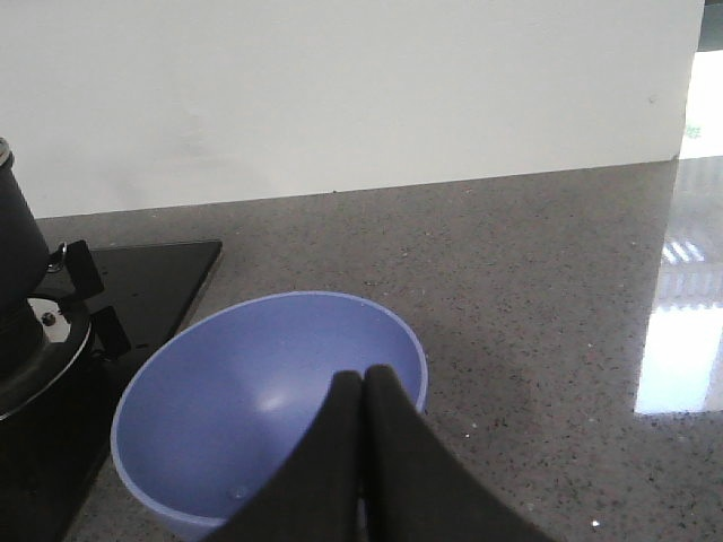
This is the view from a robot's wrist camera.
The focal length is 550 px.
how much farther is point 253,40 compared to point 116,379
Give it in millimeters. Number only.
158
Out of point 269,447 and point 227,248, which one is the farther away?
point 227,248
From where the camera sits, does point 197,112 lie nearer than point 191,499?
No
